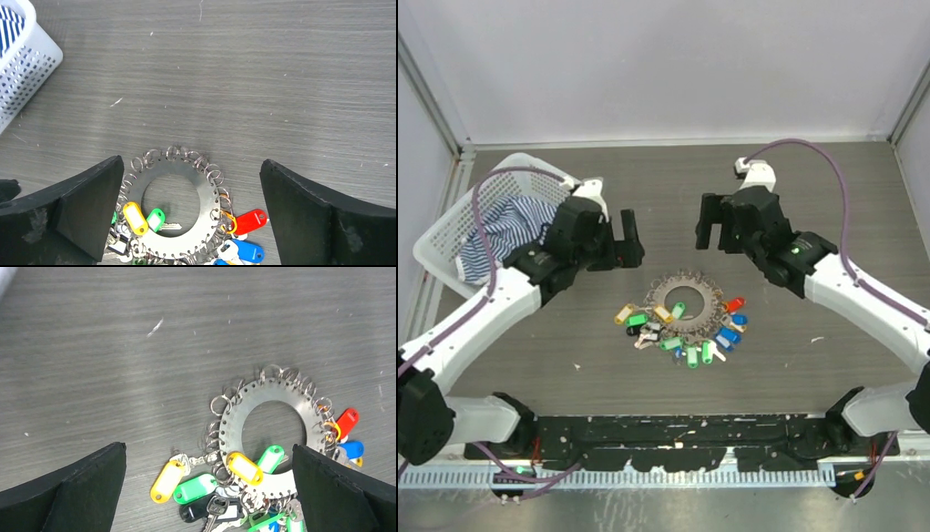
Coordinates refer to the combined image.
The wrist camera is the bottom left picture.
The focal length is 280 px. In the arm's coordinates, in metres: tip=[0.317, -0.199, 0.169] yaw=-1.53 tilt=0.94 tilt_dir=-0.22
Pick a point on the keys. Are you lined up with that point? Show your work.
Keys: pixel (196, 488)
Spot straight below the gripper: (162, 434)
Offset right in the image ≈ 0.036 m
Offset up in the image ≈ -0.059 m
Image right, in the arm's axes = (cos(yaw), sin(yaw)) = (cos(-1.53), sin(-1.53)) = (0.041, -0.999)
Image up, in the arm's axes = (-sin(yaw), cos(yaw)) = (0.999, 0.041)
Move = offset right × image right + offset up × image up = 0.036 × (0.041, -0.999) + (-0.059) × (0.999, 0.041) = (-0.057, -0.038) m
Target = tip + move = (0.317, -0.199) + (-0.057, -0.038) = (0.260, -0.237) m
Length of the move = √((-0.057)² + (-0.038)²) = 0.069 m
Lined up (within 0.02 m)? 0.069 ≥ 0.02, so no
